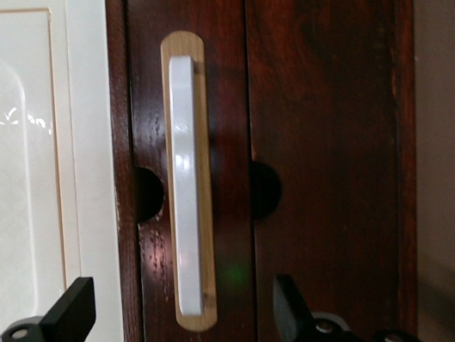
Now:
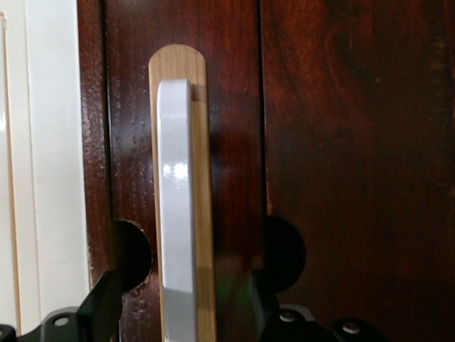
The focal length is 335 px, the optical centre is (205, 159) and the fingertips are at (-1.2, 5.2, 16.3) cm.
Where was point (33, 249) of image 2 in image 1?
[73, 190]
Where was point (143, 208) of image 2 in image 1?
[156, 156]
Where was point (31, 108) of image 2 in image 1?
[70, 82]
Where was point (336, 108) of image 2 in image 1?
[303, 78]
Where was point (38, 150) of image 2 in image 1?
[76, 114]
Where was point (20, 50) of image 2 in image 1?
[61, 37]
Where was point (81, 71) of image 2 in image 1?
[109, 53]
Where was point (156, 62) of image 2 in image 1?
[166, 44]
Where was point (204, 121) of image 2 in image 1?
[203, 89]
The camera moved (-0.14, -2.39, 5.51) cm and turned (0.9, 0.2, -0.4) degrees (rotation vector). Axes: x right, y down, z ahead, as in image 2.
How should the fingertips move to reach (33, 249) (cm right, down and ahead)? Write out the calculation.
In image 1: (73, 190)
Lens distortion: small
Without the rotation = (73, 190) rotated by (-0.9, -0.2, 0.4) degrees = (71, 194)
Disparity in y = 194 - 249 = -55 px
Pixels from centre = 194 - 159 = 35 px
Depth = (focal length * move down - pixels from centre * move ahead) / disparity = (335 * (-2.39) - 35 * 5.51) / (-55) = (-800.65 - 192.85) / (-55) = -993.5 / (-55) = 18.1 cm
Right of the camera = (x - centre x) * depth / focal length = (33 - 205) * 18.1 / 335 = -9.3 cm
Down from the camera = (y - centre y) * depth / focal length = (249 - 159) * 18.1 / 335 = 4.9 cm
From the fingertips = (right, down, depth) - fingertips = (-9.3, 4.9, 18.1) - (-1.2, 5.2, 16.3) = (-8.1, -0.3, 1.8) cm
Would the fingertips close on that exact spot? no
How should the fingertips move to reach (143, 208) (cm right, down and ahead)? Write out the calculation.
In image 1: (156, 156)
Lens distortion: small
Without the rotation = (156, 156) rotated by (-0.9, -0.2, 0.4) degrees = (155, 161)
Disparity in y = 161 - 208 = -47 px
Pixels from centre = 161 - 159 = 2 px
Depth = (focal length * move down - pixels from centre * move ahead) / disparity = (335 * (-2.39) - 2 * 5.51) / (-47) = (-800.65 - 11.02) / (-47) = -811.67 / (-47) = 17.3 cm
Right of the camera = (x - centre x) * depth / focal length = (143 - 205) * 17.3 / 335 = -3.2 cm
Down from the camera = (y - centre y) * depth / focal length = (208 - 159) * 17.3 / 335 = 2.5 cm
From the fingertips = (right, down, depth) - fingertips = (-3.2, 2.5, 17.3) - (-1.2, 5.2, 16.3) = (-2.0, -2.7, 1.0) cm
Would the fingertips close on that exact spot? no
